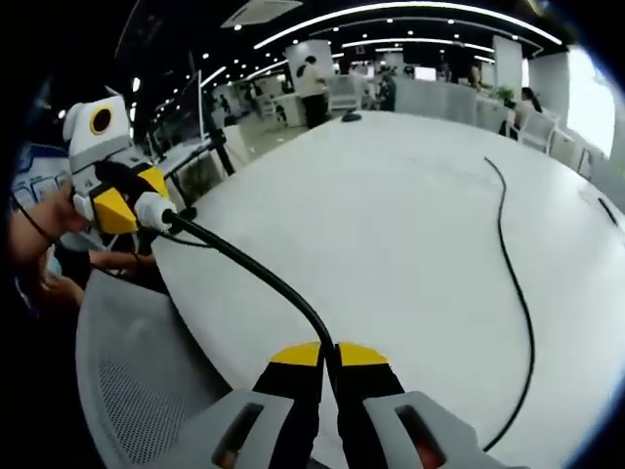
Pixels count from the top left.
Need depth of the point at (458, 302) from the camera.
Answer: 205mm
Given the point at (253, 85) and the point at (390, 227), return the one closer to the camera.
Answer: The point at (390, 227)
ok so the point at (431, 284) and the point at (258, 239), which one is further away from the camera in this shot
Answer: The point at (258, 239)
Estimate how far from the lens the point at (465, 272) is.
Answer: 231mm
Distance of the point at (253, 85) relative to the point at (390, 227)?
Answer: 6111mm
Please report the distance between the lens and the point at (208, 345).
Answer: 227mm
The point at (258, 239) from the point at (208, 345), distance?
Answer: 201mm
